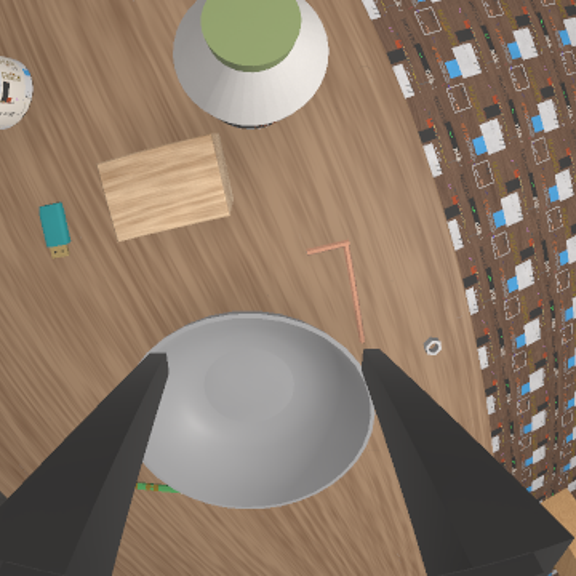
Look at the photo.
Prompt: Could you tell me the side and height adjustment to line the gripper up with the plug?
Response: left: 148 mm and up: 21 mm

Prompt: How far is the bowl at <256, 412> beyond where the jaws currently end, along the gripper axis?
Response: 150 mm

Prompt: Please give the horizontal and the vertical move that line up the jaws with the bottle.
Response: left: 4 mm and up: 104 mm

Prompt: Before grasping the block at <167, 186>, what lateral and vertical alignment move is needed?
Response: left: 51 mm and up: 52 mm

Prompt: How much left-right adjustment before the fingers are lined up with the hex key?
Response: right: 63 mm

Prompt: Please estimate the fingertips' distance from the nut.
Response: 224 mm

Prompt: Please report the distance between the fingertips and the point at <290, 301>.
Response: 160 mm

